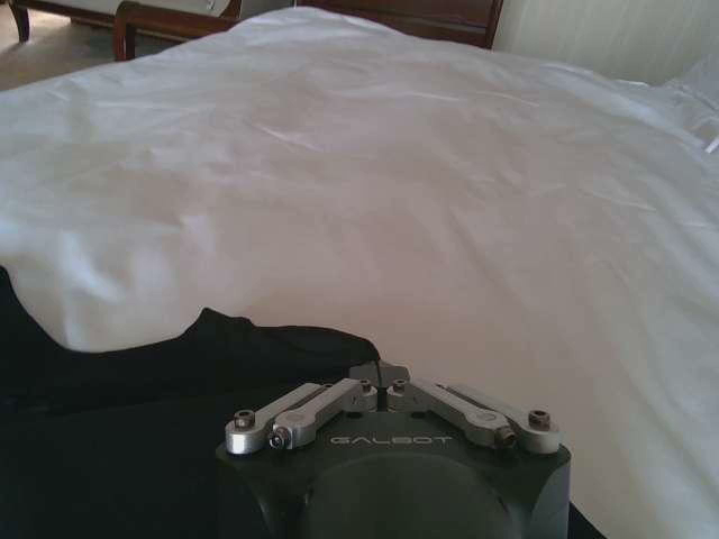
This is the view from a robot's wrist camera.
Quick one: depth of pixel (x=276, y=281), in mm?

315

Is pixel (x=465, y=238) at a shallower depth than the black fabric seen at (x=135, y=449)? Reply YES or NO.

NO

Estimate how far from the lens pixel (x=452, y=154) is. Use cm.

51.9

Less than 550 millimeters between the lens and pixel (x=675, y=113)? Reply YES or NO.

NO

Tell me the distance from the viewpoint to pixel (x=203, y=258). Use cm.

32.4

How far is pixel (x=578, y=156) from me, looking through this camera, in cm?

54.1

